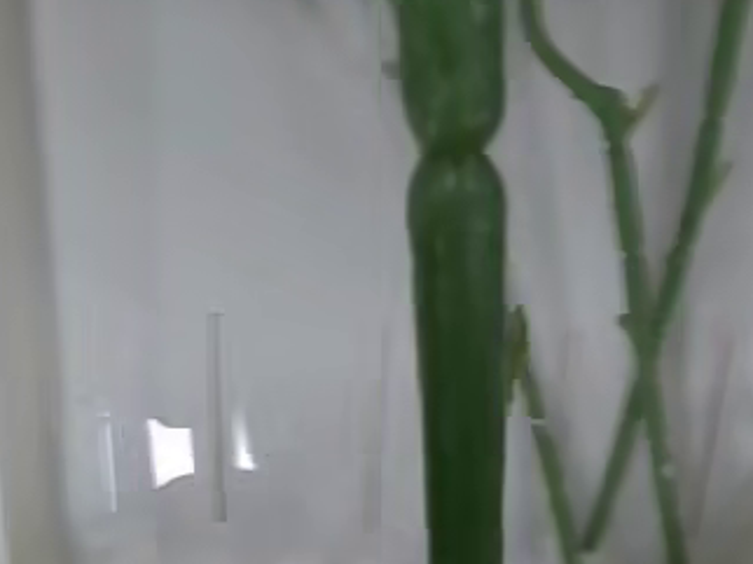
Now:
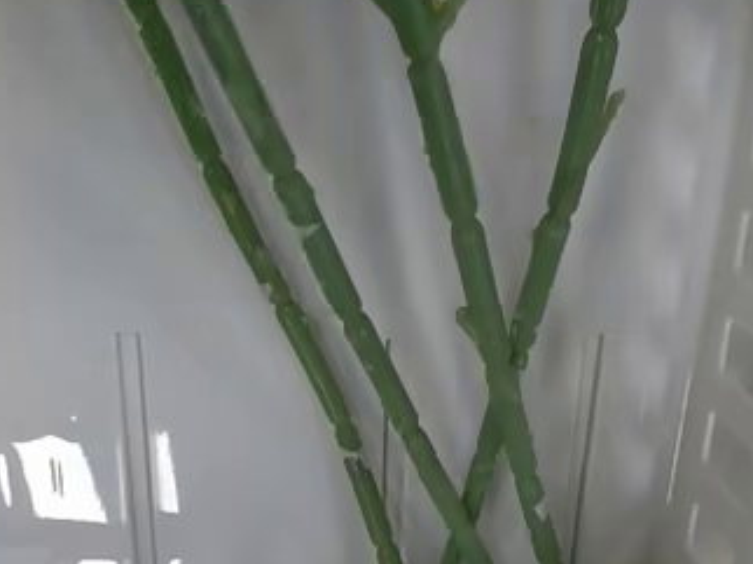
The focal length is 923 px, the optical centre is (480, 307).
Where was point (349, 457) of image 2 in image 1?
[536, 423]
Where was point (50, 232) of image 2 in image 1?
[332, 249]
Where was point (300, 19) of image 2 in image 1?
[522, 102]
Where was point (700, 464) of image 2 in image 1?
out of view
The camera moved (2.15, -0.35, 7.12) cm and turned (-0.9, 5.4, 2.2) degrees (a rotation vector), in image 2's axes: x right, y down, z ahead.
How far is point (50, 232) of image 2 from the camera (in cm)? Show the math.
In image 1: (332, 249)
Lens distortion: small
Corrected for the turn = (332, 249) rotated by (0.9, -5.4, -2.2) degrees = (238, 241)
Shift in x = 238 - 50 = 188 px
Pixels from centre = 238 - 480 = -242 px
Depth = (focal length * move right - pixels from centre * move ahead) / shift = (923 * 2.15 - (-242) * 7.12) / 188 = (1984.45 - (-1723.04)) / 188 = 3707.49 / 188 = 19.7 cm
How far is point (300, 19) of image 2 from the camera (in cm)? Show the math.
In image 1: (522, 102)
Lens distortion: small
Corrected for the turn = (522, 102) rotated by (0.9, -5.4, -2.2) degrees = (427, 87)
Shift in x = 427 - 300 = 127 px
Pixels from centre = 427 - 480 = -53 px
Depth = (focal length * move right - pixels from centre * move ahead) / shift = (923 * 2.15 - (-53) * 7.12) / 127 = (1984.45 - (-377.36)) / 127 = 2361.81 / 127 = 18.6 cm
